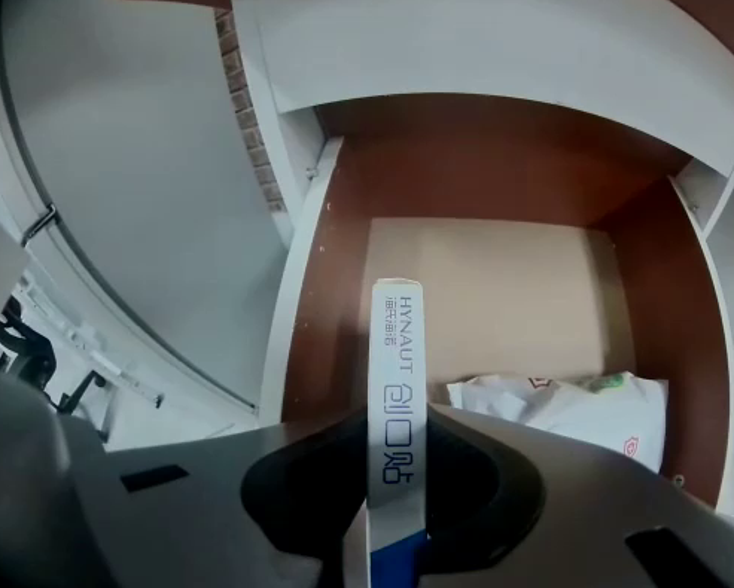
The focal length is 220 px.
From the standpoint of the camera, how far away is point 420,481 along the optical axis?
79 millimetres

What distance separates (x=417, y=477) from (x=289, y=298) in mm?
103

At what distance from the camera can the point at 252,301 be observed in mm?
633

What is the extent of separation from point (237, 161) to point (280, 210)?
22.8 cm

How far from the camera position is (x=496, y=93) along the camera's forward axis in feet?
0.225

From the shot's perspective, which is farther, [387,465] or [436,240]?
[436,240]

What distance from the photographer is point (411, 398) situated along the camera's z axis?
0.092m

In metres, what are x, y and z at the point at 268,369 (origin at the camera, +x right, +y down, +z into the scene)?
(-0.048, 0.036, 0.105)

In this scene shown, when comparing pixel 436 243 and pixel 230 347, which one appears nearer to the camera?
pixel 436 243

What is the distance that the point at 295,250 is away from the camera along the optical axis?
0.124 metres

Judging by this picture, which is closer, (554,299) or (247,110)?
(554,299)

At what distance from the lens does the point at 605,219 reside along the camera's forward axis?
154 mm

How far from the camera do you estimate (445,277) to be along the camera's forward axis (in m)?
0.202

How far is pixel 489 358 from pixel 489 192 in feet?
0.494

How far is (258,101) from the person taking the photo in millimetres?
90

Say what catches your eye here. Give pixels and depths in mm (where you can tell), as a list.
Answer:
- drawer (483, 282): 192 mm
- white plastic bag (573, 402)

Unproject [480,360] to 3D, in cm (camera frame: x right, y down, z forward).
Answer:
(9.5, 5.8, 17.2)

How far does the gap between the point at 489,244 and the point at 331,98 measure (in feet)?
0.611
